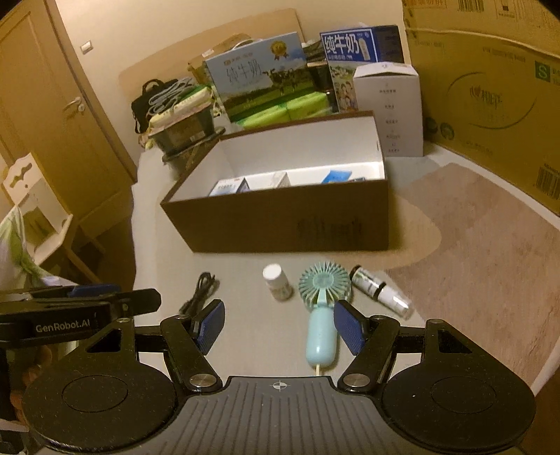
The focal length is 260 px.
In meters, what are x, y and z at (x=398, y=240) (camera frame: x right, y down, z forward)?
(0.172, -0.003, 0.353)

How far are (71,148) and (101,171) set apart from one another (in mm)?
309

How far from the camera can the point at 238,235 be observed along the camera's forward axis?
0.393m

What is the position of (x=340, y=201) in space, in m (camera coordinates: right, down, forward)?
(0.073, -0.049, 0.303)

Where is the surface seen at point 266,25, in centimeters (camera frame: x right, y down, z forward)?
(-9.4, -151.4, 136.6)

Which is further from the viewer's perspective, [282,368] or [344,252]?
[344,252]

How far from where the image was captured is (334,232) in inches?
13.59

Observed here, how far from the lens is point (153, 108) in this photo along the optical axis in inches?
41.87

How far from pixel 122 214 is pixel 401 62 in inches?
79.11

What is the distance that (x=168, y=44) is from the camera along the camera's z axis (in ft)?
4.050

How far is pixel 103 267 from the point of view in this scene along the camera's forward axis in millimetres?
1423

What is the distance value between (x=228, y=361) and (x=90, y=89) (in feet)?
6.156

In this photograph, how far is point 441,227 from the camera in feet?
1.126

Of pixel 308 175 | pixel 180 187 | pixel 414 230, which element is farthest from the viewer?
pixel 308 175

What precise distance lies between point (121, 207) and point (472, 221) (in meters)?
2.084

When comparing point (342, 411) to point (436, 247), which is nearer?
point (342, 411)

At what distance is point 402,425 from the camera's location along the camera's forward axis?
0.040 metres

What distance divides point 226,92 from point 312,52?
3.313ft

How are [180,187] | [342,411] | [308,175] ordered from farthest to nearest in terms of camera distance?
[308,175] > [180,187] > [342,411]

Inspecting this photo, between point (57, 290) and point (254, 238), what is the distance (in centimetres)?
28.0

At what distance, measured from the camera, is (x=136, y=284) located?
461 millimetres

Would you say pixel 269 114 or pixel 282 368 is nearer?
pixel 282 368

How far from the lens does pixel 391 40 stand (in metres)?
0.430
